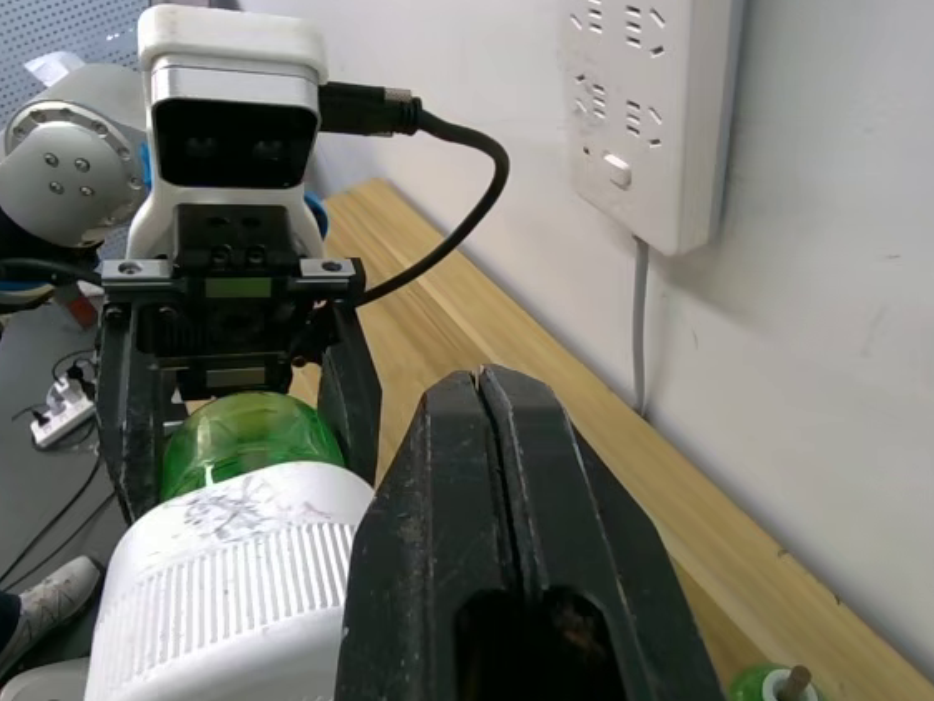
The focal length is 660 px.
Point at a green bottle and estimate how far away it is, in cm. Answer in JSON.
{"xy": [245, 432], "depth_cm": 14.4}
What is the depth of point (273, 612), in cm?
8.9
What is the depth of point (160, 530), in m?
0.106
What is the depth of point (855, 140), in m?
0.245
